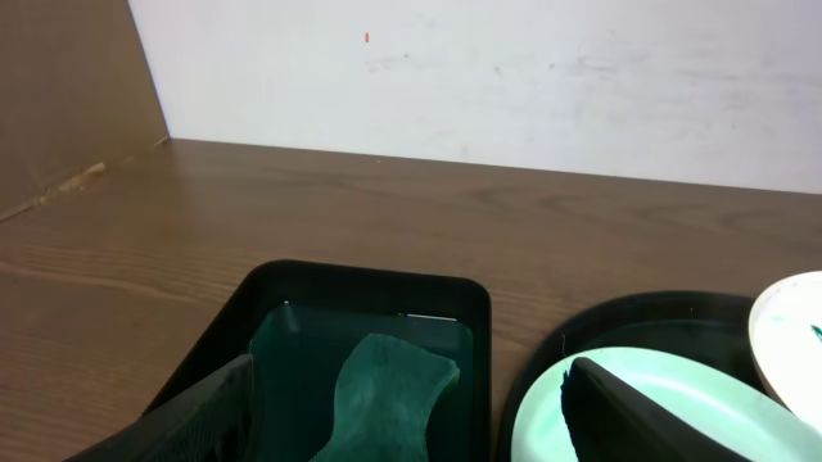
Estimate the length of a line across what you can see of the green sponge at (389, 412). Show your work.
Physical span ≈ 5.8 cm
Endpoints: (335, 392), (425, 426)
Span in pixels = √((425 − 335)² + (426 − 392)²) = 96 px
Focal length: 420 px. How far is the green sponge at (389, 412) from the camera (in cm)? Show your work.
Distance = focal length × physical span / span in pixels = 420 × 5.8 / 96 = 25.4 cm
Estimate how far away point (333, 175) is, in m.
0.58
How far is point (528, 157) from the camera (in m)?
0.59
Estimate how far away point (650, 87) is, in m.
0.52
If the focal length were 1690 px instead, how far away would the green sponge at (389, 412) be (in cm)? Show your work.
Distance = focal length × physical span / span in pixels = 1690 × 5.8 / 96 = 102.1 cm
